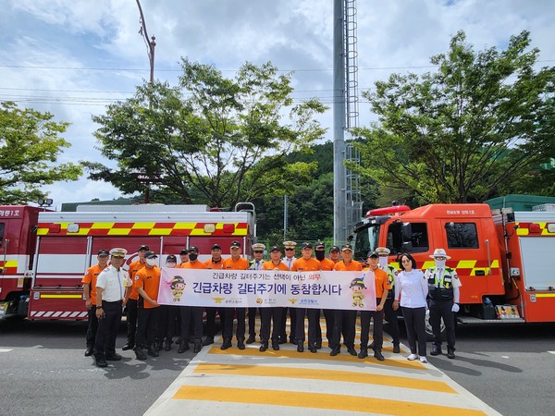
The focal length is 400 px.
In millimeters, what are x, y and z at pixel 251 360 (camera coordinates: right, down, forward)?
(-439, 2547, 6629)

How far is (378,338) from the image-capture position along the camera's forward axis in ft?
22.7

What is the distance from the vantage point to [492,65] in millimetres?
13516

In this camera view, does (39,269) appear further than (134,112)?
No

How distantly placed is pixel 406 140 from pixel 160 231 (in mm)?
10161

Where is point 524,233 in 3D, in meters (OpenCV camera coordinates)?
(5.34, 0.55, 8.62)

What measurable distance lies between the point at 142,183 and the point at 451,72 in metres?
12.8

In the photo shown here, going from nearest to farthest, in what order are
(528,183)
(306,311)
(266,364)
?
(266,364) < (306,311) < (528,183)

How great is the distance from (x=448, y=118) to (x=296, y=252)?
12140mm

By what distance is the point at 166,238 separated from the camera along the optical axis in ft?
29.6

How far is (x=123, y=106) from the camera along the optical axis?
50.8ft

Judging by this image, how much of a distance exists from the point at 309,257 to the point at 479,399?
11.6 ft

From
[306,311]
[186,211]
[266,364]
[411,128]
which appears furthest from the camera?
[411,128]

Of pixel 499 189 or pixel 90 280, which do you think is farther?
pixel 499 189

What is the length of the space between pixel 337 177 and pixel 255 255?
10.5m

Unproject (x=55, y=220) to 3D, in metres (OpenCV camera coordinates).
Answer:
(-5.04, 0.28, 9.02)

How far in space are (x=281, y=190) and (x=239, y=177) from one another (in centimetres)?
218

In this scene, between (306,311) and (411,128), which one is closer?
(306,311)

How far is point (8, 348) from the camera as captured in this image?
7766mm

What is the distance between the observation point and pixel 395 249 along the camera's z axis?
873cm

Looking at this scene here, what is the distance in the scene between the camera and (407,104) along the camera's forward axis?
49.2 ft

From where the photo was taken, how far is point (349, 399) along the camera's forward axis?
4902mm

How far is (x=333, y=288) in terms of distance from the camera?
23.8ft
